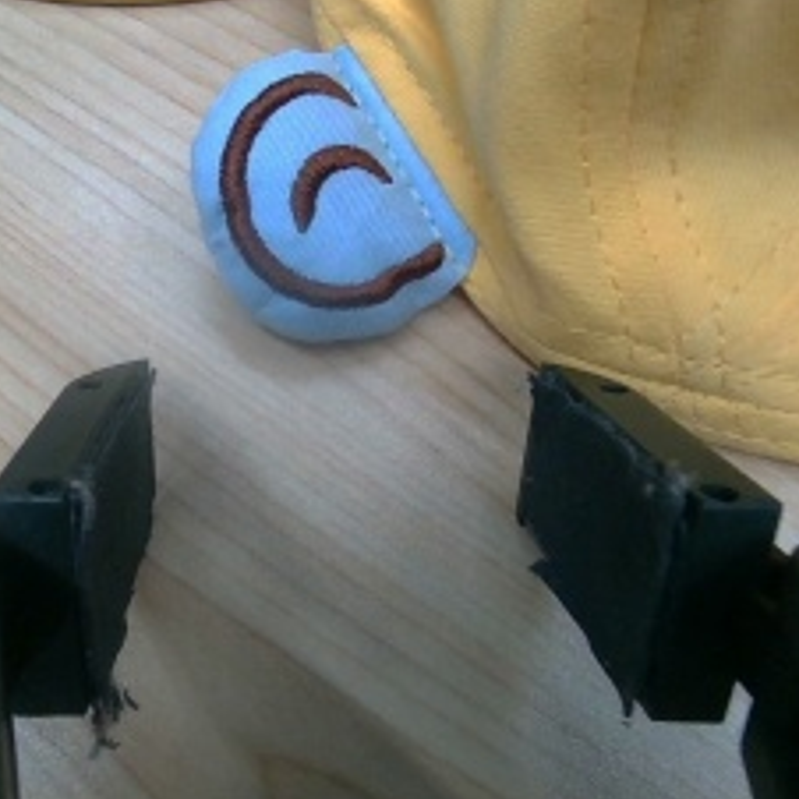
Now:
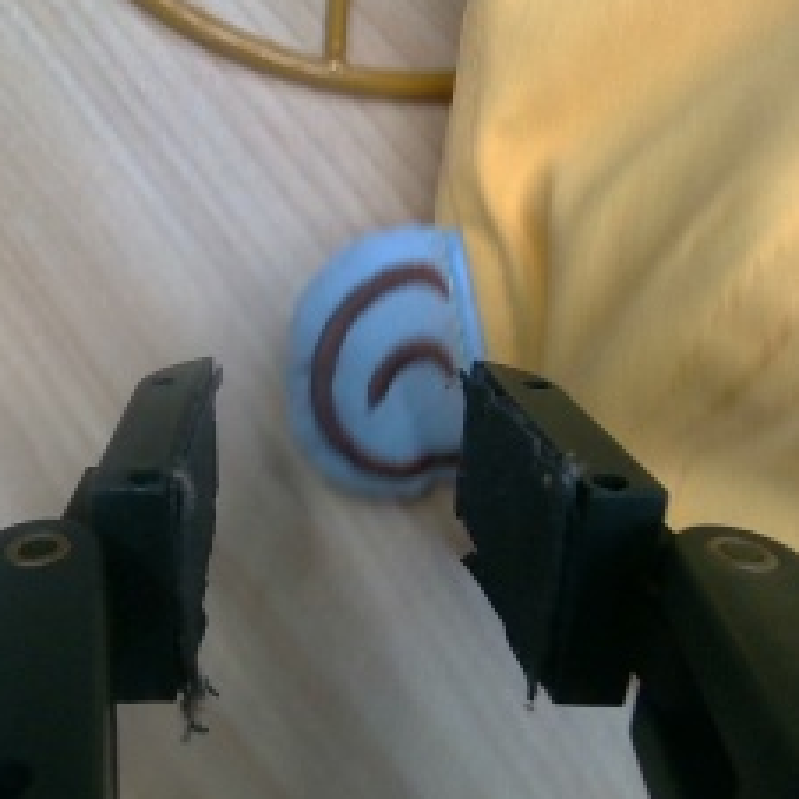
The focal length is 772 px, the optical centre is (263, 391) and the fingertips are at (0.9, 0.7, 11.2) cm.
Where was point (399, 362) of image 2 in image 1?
[319, 174]
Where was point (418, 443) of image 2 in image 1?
[374, 255]
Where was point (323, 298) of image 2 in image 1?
[214, 136]
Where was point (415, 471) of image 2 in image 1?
[384, 296]
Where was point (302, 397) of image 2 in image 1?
[227, 246]
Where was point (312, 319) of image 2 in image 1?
[209, 160]
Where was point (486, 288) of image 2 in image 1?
[392, 83]
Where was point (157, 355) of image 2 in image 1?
[77, 277]
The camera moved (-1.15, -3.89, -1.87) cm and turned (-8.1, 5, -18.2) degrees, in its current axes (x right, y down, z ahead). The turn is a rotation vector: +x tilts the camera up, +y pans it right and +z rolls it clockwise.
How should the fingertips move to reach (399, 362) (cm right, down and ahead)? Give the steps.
Match in image 1: (319, 174)
Lens distortion: small
Without the rotation = (319, 174) rotated by (8.1, -5, 18.2) degrees = (339, 74)
Disparity in y = 74 - 362 = -288 px
Pixels from centre = 74 - 391 = -317 px
Depth = (focal length * move down - pixels from centre * move ahead) / disparity = (772 * (-3.89) - (-317) * (-1.87)) / (-288) = (-3003.08 - 592.79) / (-288) = -3595.87 / (-288) = 12.5 cm
Right of the camera = (x - centre x) * depth / focal length = (399 - 263) * 12.5 / 772 = 2.2 cm
Down from the camera = (y - centre y) * depth / focal length = (362 - 391) * 12.5 / 772 = -0.5 cm
Offset = (right, down, depth) - fingertips = (2.2, -0.5, 12.5) - (0.9, 0.7, 11.2) = (1.3, -1.2, 1.3) cm
Between the fingers? no
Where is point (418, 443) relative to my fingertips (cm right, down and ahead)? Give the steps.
Match in image 1: (374, 255)
Lens distortion: small
Without the rotation = (374, 255) rotated by (8.1, -5, 18.2) degrees = (364, 175)
Disparity in y = 175 - 443 = -268 px
Pixels from centre = 175 - 391 = -216 px
Depth = (focal length * move down - pixels from centre * move ahead) / disparity = (772 * (-3.89) - (-216) * (-1.87)) / (-268) = (-3003.08 - 403.92) / (-268) = -3407 / (-268) = 12.7 cm
Right of the camera = (x - centre x) * depth / focal length = (418 - 263) * 12.7 / 772 = 2.5 cm
Down from the camera = (y - centre y) * depth / focal length = (443 - 391) * 12.7 / 772 = 0.9 cm
Offset = (right, down, depth) - fingertips = (2.5, 0.9, 12.7) - (0.9, 0.7, 11.2) = (1.6, 0.2, 1.5) cm
Between the fingers? maybe
